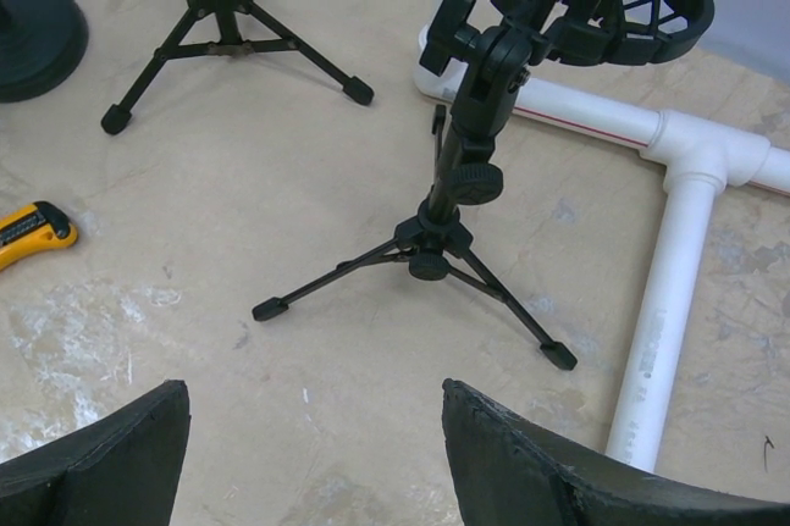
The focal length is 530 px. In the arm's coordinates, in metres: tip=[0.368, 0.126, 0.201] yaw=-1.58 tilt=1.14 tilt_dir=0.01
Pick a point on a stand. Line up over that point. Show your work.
Stand: at (235, 45)
Spot straight below the gripper: (327, 440)
Gap right in the picture ≈ -0.068 m
Gap up in the picture ≈ 0.278 m
Picture right, in the arm's axes = (cos(yaw), sin(yaw)) = (cos(-1.58), sin(-1.58)) = (-0.009, -1.000)
Picture up, in the arm's axes = (-sin(yaw), cos(yaw)) = (1.000, -0.009)
Move = gap right × picture right + gap up × picture up = -0.068 × (-0.009, -1.000) + 0.278 × (1.000, -0.009) = (0.279, 0.065) m
Target = tip + move = (0.368, 0.126) + (0.279, 0.065) = (0.647, 0.191) m
Length of the move = √(0.279² + 0.065²) = 0.286 m
Lined up already (within 0.02 m)? 0.286 ≥ 0.02, so no
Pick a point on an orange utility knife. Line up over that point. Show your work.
Orange utility knife: at (33, 231)
Spot straight below the gripper: (327, 440)
Gap right in the picture ≈ -0.194 m
Gap up in the picture ≈ 0.131 m
Picture right, in the arm's axes = (cos(yaw), sin(yaw)) = (cos(-1.58), sin(-1.58)) = (-0.009, -1.000)
Picture up, in the arm's axes = (-sin(yaw), cos(yaw)) = (1.000, -0.009)
Move = gap right × picture right + gap up × picture up = -0.194 × (-0.009, -1.000) + 0.131 × (1.000, -0.009) = (0.133, 0.193) m
Target = tip + move = (0.368, 0.126) + (0.133, 0.193) = (0.501, 0.319) m
Length of the move = √(0.133² + 0.193²) = 0.234 m
Lined up already (within 0.02 m)? 0.234 ≥ 0.02, so no
